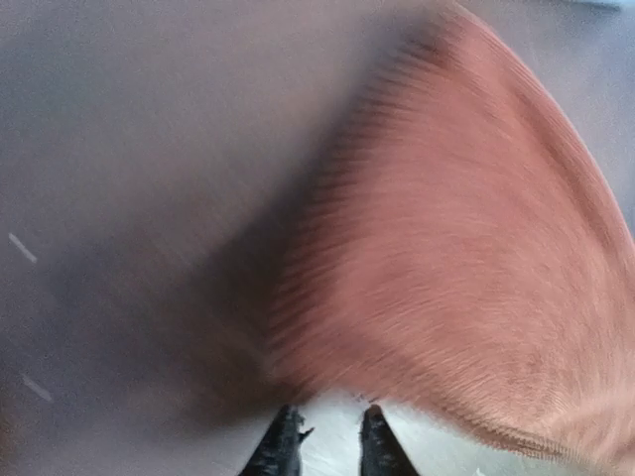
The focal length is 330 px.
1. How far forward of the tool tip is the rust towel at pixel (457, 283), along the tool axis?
About 0.048 m
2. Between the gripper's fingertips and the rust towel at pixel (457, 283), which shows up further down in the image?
The gripper's fingertips
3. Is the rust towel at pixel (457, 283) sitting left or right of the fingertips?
Right
